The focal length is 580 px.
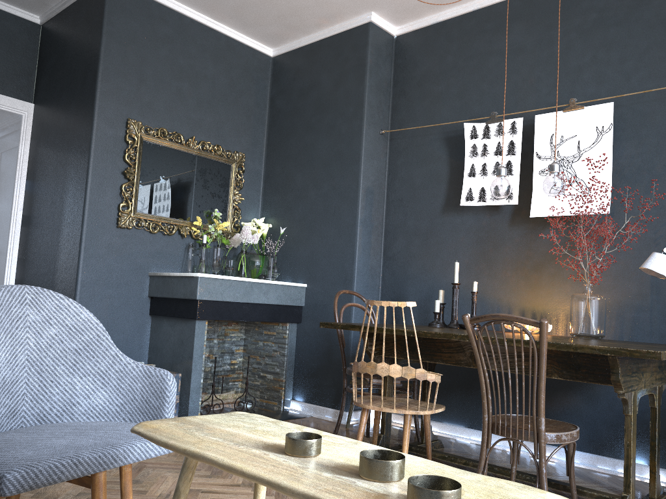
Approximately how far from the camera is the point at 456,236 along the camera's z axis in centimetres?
396

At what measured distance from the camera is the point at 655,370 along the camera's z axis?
256 cm

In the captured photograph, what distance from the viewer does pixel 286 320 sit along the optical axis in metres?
4.34

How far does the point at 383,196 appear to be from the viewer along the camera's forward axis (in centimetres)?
440

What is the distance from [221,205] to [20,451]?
3.35 meters

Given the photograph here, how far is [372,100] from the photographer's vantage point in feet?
14.1

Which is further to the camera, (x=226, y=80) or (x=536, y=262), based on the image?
(x=226, y=80)

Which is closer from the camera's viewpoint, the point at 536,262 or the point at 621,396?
the point at 621,396

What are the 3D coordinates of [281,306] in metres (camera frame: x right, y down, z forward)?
(-0.38, 0.36, 4.30)

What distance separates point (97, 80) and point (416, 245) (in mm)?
2470

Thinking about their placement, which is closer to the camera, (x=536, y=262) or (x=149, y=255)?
(x=536, y=262)

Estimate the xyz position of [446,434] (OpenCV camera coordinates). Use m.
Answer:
(0.75, 1.16, 3.82)

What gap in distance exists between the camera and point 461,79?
407 centimetres

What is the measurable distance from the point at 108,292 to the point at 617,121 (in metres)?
3.38

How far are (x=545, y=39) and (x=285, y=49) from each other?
7.14 ft

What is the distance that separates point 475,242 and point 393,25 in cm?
186

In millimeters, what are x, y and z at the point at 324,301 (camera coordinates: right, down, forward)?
(-66, 318, 4320)

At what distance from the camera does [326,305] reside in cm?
430

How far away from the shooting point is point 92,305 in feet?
12.6

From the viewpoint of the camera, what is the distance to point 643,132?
127 inches

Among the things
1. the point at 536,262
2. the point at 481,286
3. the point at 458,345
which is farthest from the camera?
the point at 481,286

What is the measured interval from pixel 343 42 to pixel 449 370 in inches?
102

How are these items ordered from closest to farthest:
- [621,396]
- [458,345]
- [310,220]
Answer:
[621,396], [458,345], [310,220]
